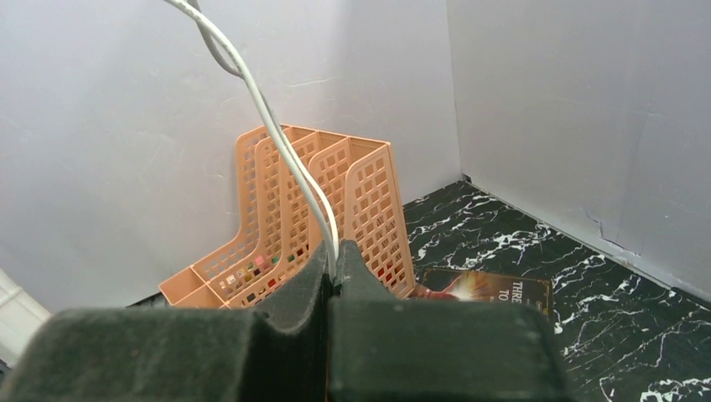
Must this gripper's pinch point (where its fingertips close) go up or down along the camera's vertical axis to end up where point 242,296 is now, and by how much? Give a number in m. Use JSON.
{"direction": "down", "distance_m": 0.131}

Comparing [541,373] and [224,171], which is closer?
[541,373]

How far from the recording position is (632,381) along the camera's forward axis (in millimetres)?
427

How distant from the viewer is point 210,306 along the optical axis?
0.619 m

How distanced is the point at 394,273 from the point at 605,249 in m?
0.367

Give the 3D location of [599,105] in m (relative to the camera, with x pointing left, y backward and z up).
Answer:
(-0.370, -0.549, 0.152)

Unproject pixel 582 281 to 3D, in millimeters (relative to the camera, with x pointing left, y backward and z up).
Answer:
(-356, -567, -121)

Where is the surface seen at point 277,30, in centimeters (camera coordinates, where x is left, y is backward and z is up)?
(14.1, -65.1, 31.4)

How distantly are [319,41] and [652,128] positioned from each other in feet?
1.816

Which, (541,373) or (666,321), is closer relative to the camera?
(541,373)

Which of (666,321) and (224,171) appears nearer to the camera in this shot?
(666,321)

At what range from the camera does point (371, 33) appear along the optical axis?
0.715m

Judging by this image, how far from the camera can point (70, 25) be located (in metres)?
0.540

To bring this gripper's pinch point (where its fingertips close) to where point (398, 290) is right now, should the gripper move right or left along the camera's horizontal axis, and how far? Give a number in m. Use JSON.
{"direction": "right", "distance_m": 0.078}

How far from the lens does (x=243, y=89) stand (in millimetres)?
668

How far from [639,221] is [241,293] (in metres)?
0.636

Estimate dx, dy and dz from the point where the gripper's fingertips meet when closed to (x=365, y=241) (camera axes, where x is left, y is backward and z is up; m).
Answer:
(-0.020, -0.360, -0.034)

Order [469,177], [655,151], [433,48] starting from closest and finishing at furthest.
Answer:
1. [655,151]
2. [433,48]
3. [469,177]

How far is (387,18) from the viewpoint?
71.7 cm

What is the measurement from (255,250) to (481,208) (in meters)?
0.483

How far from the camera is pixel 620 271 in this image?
56.8 cm

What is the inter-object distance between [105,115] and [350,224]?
1.518 ft

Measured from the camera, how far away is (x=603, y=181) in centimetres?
59.0

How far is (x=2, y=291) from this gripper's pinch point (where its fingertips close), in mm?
428

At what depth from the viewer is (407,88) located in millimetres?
795

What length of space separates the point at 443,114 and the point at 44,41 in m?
0.745

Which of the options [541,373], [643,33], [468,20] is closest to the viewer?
[541,373]
